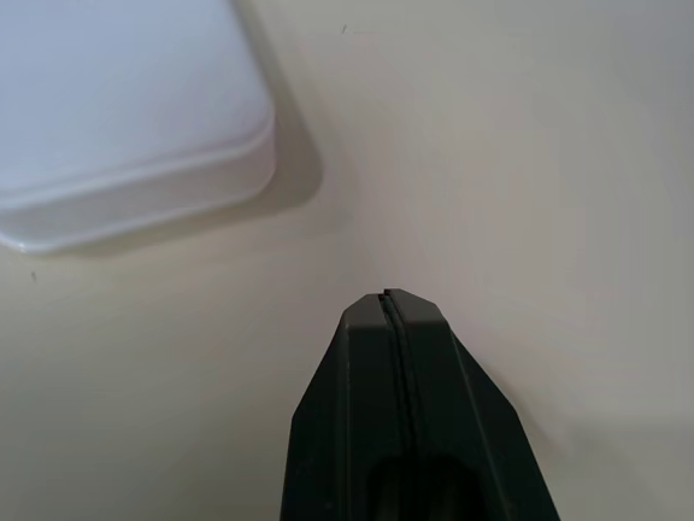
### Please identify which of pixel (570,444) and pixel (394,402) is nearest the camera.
pixel (394,402)

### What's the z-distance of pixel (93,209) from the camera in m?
0.102

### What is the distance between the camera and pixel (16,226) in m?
0.099

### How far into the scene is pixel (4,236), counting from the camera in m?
0.103

